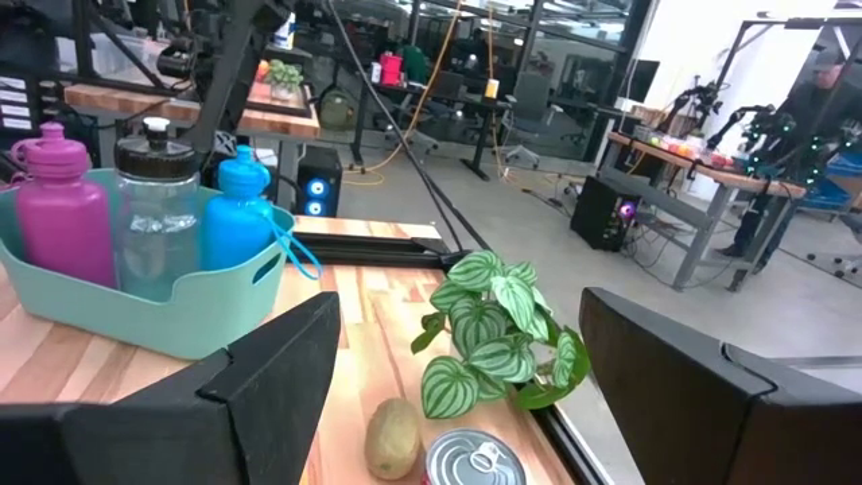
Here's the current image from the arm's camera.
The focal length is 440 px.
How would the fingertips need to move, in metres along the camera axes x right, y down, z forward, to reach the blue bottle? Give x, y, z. [-0.213, -0.044, 0.356]
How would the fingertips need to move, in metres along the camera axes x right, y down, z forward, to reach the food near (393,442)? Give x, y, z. [-0.039, 0.151, 0.254]
